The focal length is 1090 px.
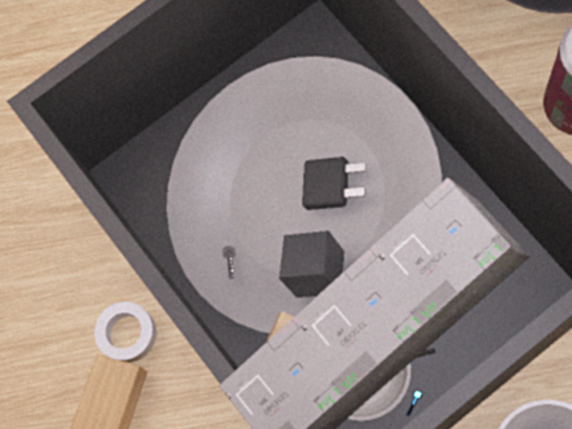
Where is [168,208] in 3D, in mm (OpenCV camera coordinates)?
(-103, -5, 961)

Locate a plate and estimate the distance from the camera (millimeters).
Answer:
[262, 176], 961 millimeters

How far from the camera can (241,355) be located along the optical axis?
3.115ft

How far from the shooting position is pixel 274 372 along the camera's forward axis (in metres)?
0.738

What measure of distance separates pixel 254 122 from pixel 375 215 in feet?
0.460

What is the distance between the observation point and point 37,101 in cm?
85.8

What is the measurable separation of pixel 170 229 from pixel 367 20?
252 mm

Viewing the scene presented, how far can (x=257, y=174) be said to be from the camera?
963 millimetres

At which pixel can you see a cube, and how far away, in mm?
[310,262], 879 mm

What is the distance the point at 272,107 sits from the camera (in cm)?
96.6

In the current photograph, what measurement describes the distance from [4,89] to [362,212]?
1.229 feet

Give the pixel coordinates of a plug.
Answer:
(329, 183)

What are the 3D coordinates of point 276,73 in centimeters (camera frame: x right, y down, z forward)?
(-0.9, -12.5, 96.0)

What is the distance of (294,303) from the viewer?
0.919 metres

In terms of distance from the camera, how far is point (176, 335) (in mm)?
963

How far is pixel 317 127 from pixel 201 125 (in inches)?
4.07

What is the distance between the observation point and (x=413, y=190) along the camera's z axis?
2.976 ft
